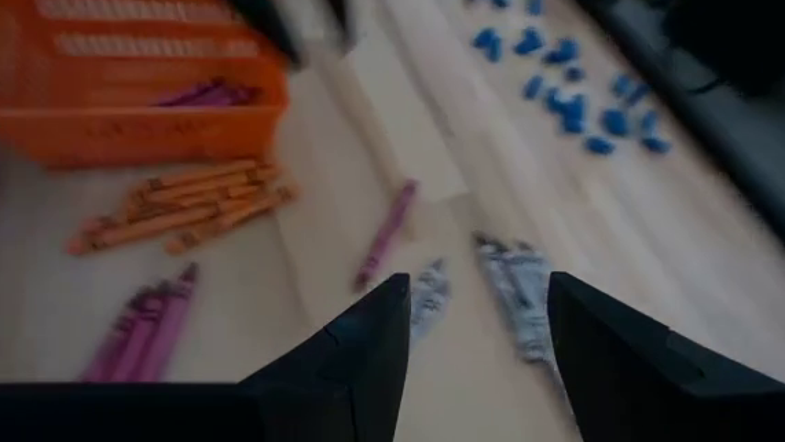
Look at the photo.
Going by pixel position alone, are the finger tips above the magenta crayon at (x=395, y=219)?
no
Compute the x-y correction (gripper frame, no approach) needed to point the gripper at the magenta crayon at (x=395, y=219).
left by 38 mm / down by 52 mm
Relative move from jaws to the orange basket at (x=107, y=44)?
left by 230 mm / up by 56 mm / forward by 219 mm
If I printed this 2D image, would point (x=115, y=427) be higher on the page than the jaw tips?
no
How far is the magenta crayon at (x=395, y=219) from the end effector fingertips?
189 mm
